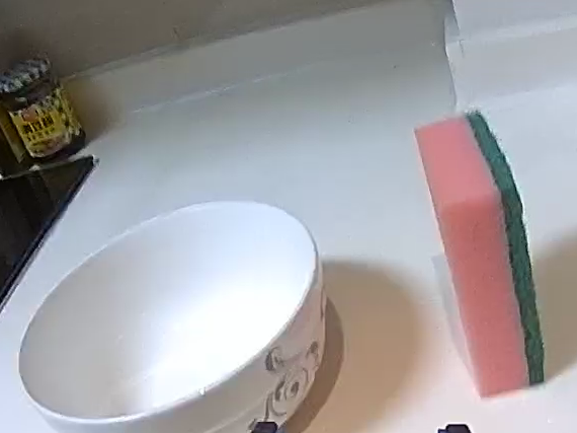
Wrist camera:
I'd like the real length of the sponge seen at [465, 167], please.
Maybe 4.9in.
Not the length, the width: how wide is the sponge seen at [465, 167]?
Approximately 1.3in.
Distance from the bowl seen at [189, 332] to the sponge seen at [465, 167]?
Around 7.7in.
